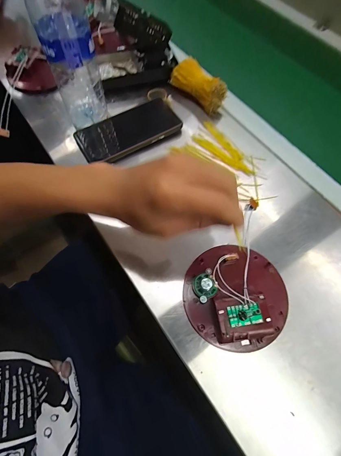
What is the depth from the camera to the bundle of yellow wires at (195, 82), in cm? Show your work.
Edge pixels: (175, 67), (221, 105)
True span across the line of sight ≈ 10.2 cm
Apparent span = √((221 - 175)² + (105 - 67)²) = 60 px
Focal length ≈ 240 px
Distance = focal length × true span / apparent span = 240 × 10.2 / 60 = 40.8 cm
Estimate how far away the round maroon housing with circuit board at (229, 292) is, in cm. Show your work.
Edge pixels: (235, 245), (235, 352)
True span across the line of sight ≈ 12.4 cm
Apparent span = 352 - 245 = 107 px
Distance = focal length × true span / apparent span = 240 × 12.4 / 107 = 27.8 cm
